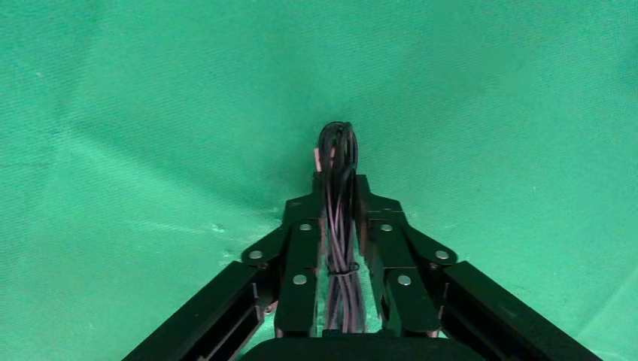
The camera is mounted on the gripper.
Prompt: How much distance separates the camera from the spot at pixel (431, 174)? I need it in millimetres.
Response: It's about 163 mm away.

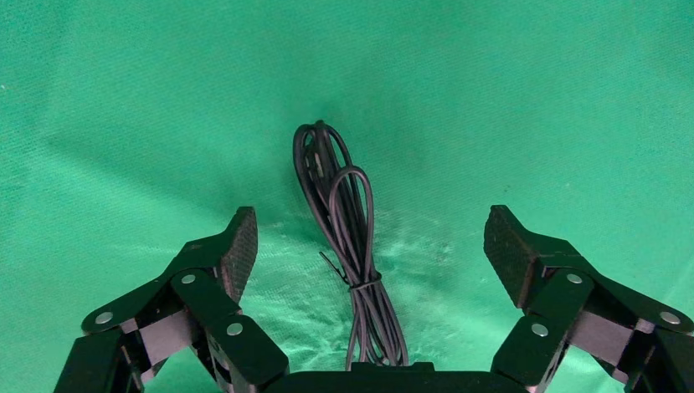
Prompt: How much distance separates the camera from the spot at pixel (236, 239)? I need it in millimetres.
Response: It's about 121 mm away.

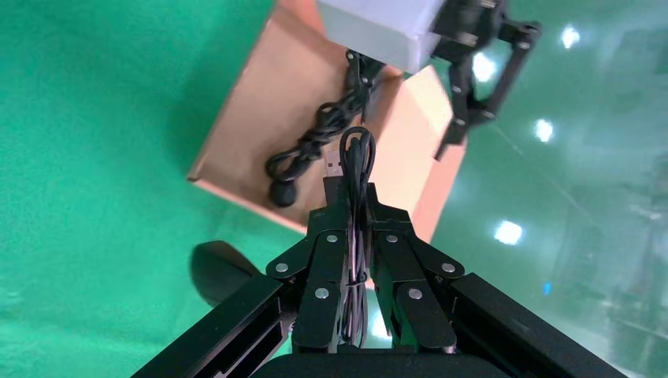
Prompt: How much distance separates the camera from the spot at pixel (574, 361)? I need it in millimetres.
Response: It's about 70 mm away.

